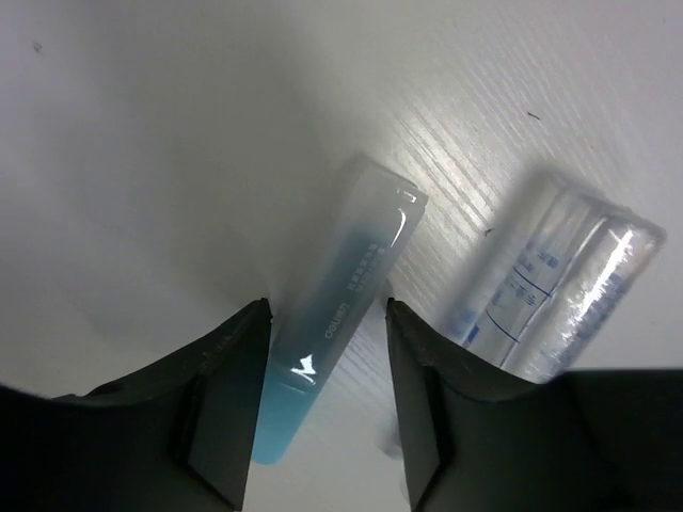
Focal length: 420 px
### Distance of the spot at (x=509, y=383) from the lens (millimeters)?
Somewhere near 75 mm.

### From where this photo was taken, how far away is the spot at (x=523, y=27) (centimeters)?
Estimated at 12.1 cm.

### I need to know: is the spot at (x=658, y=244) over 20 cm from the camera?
No

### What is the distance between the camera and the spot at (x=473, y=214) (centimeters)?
Depth: 14.1 cm.

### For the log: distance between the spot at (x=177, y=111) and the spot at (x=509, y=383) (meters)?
Best guess: 0.114 m.

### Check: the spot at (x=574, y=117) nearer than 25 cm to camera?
Yes

